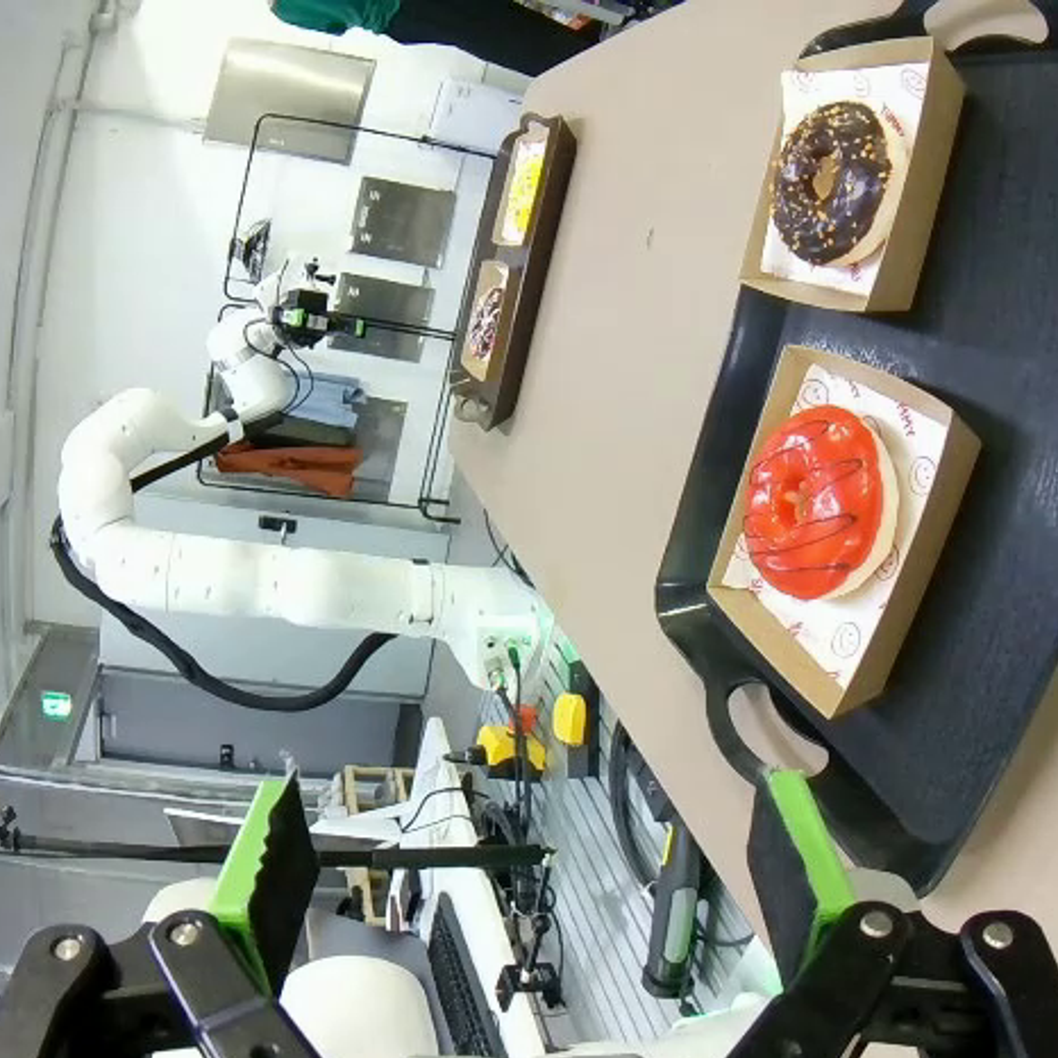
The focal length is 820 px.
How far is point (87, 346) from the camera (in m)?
4.03
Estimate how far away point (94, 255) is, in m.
3.86
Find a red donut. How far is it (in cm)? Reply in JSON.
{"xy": [809, 502], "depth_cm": 36.0}
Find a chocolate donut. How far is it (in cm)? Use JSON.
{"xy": [843, 166], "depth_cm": 35.7}
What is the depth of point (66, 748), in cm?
415.6
